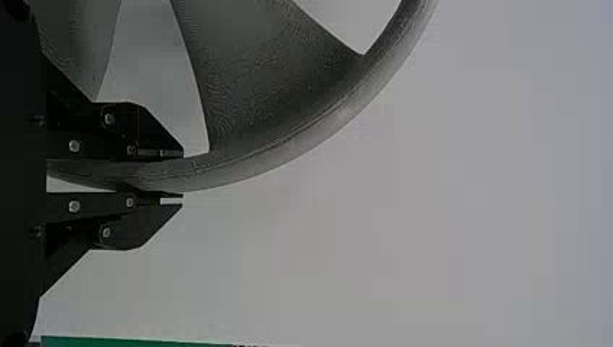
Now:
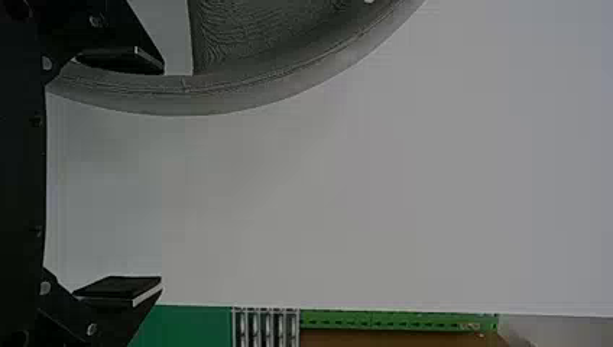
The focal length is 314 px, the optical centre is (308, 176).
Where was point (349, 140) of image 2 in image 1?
[331, 202]
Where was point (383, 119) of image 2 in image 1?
[360, 184]
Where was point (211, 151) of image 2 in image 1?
[216, 209]
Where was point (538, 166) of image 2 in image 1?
[496, 226]
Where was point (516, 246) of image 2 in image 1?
[482, 296]
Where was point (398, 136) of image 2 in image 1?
[373, 199]
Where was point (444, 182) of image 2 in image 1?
[414, 239]
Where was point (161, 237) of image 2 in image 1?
[170, 283]
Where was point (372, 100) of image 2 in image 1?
[350, 169]
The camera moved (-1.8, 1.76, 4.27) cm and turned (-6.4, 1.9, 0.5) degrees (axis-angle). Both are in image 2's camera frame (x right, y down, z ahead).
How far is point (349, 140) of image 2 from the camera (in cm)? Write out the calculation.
Same point in image 1: (331, 202)
Lens distortion: small
Without the rotation = (331, 202) rotated by (6.4, -1.9, -0.5) degrees = (321, 167)
Shift in x = 321 - 349 = -28 px
Pixels from centre = 321 - 308 = 13 px
Depth = (focal length * move right - pixels from centre * move ahead) / shift = (314 * (-1.8) - 13 * 4.27) / (-28) = (-565.2 - 55.51) / (-28) = -620.71 / (-28) = 22.2 cm
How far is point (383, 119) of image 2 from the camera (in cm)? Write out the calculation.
Same point in image 1: (360, 184)
Lens distortion: small
Without the rotation = (360, 184) rotated by (6.4, -1.9, -0.5) degrees = (349, 148)
Shift in x = 349 - 383 = -34 px
Pixels from centre = 349 - 308 = 41 px
Depth = (focal length * move right - pixels from centre * move ahead) / shift = (314 * (-1.8) - 41 * 4.27) / (-34) = (-565.2 - 175.07) / (-34) = -740.27 / (-34) = 21.8 cm
